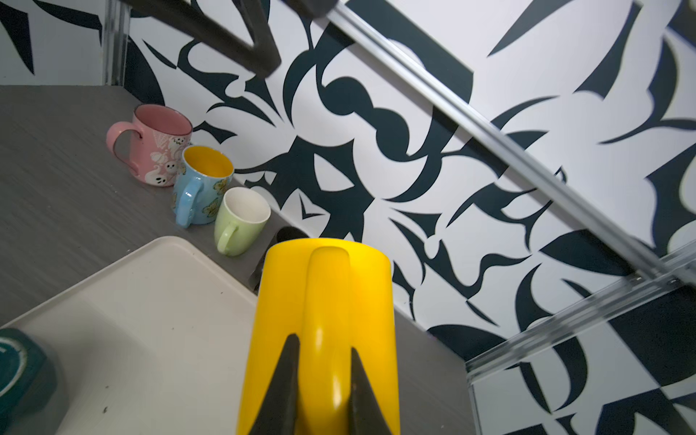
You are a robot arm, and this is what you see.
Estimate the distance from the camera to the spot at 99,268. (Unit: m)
0.336
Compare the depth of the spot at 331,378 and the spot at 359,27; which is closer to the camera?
spot at 331,378
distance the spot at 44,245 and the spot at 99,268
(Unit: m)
0.068
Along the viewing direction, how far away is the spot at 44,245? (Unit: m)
0.320
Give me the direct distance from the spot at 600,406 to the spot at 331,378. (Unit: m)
0.646
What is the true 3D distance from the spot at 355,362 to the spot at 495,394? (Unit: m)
0.727
